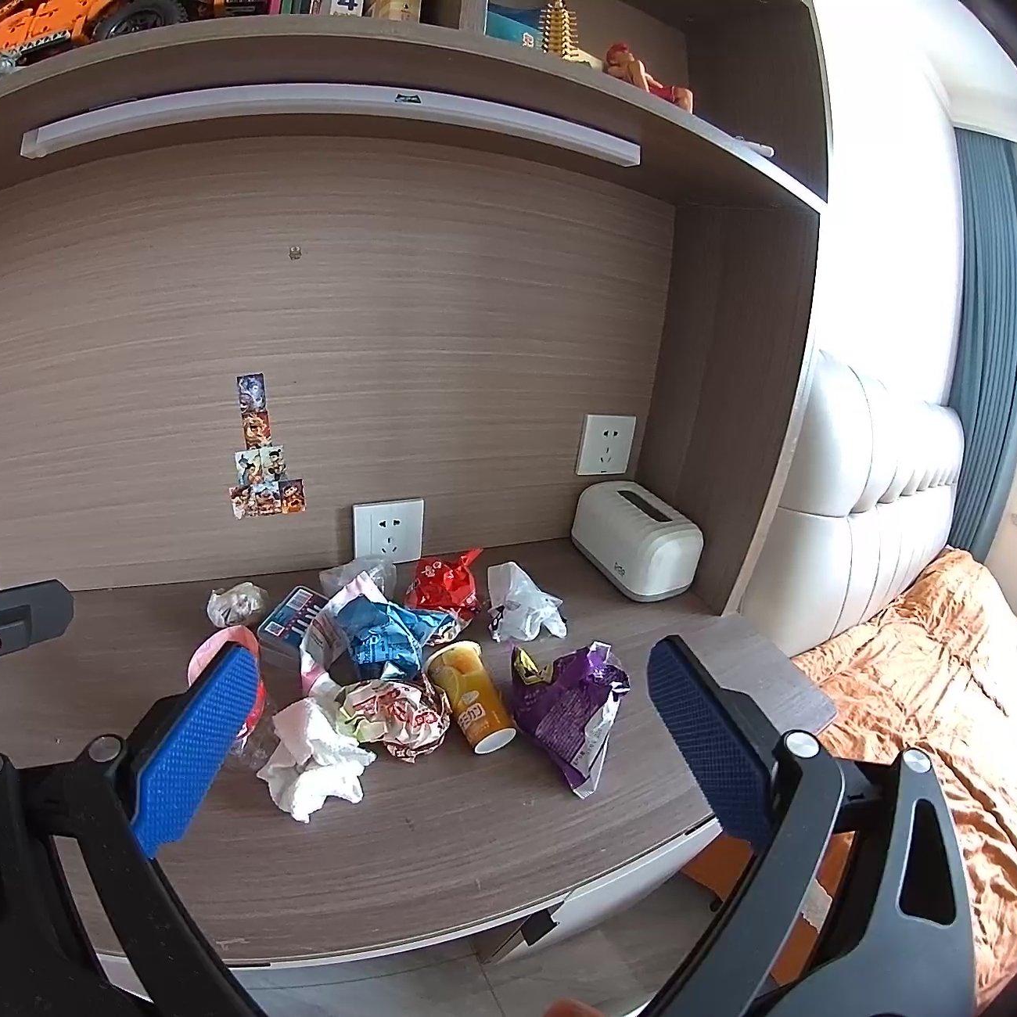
Please compute the straight-line distance between the orange paper cup at (454,669) and the purple bag at (562,704). In cm, please. -> They're about 9.5 centimetres apart.
Tell me the distance from the camera to the purple bag at (562,704). In cm, please. -> The depth is 35.2 centimetres.
How wide is the orange paper cup at (454,669), so I know how far to open the claw? In cm, please. -> Around 3.9 centimetres, I'd say.
